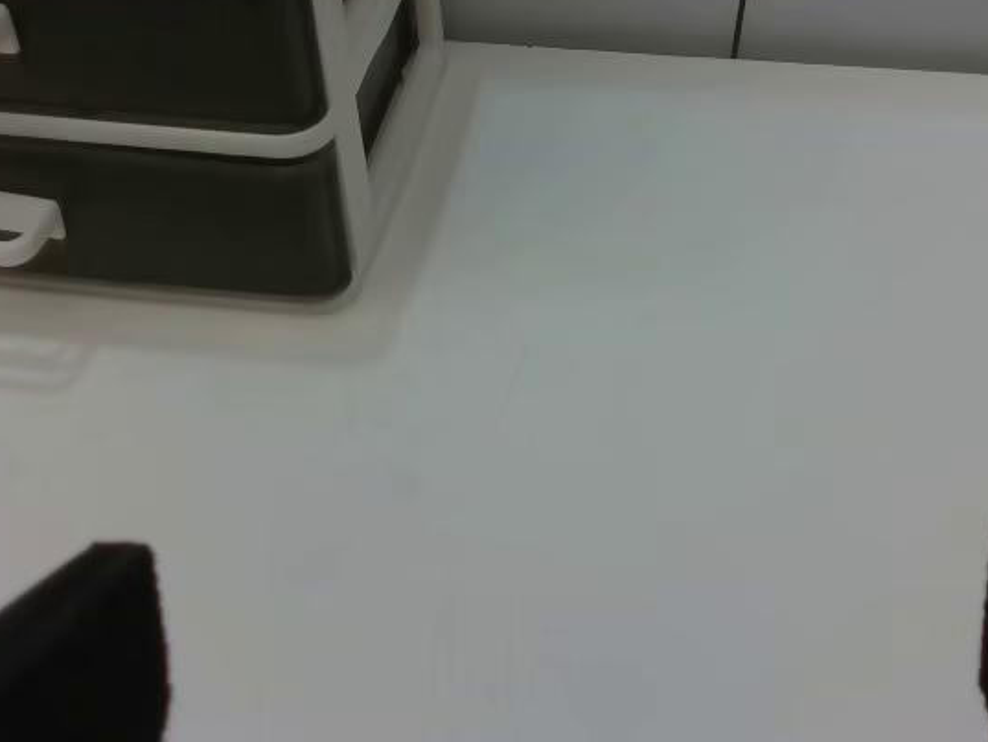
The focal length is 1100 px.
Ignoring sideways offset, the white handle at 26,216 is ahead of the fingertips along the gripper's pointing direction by 14 inches.
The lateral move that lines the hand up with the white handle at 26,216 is 9 inches left.
